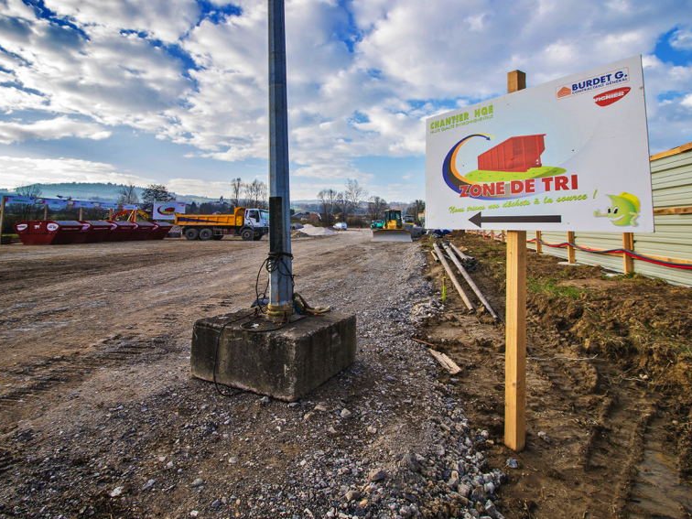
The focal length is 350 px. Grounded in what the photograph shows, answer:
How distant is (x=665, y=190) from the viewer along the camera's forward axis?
676 centimetres

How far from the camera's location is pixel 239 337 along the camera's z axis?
3.28 meters

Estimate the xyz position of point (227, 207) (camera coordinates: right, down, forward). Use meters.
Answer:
(-24.64, -10.80, 71.61)

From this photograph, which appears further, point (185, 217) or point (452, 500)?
point (185, 217)

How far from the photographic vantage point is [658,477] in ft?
8.52

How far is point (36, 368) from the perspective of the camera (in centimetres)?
383

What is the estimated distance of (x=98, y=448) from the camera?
2.50 meters

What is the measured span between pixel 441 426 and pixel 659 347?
3026 mm

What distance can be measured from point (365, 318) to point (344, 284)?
3.13 metres

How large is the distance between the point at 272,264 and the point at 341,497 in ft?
6.88

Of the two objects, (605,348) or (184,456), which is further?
(605,348)

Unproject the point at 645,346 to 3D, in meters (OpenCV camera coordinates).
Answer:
(3.58, 1.04, 4.26)

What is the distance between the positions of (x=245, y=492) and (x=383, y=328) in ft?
12.3

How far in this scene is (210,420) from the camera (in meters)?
2.89

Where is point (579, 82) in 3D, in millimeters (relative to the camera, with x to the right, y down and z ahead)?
(1583, -1197, 2401)

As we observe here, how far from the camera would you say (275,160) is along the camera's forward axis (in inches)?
138

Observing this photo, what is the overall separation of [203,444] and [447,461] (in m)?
1.82

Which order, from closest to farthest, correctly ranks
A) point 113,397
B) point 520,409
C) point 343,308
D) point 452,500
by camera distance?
point 452,500 < point 520,409 < point 113,397 < point 343,308

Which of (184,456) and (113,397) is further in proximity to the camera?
(113,397)

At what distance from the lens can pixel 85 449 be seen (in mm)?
2479

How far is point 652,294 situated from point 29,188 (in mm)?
83000

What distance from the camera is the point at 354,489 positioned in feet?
7.30

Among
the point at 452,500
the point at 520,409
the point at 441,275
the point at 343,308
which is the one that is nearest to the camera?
the point at 452,500
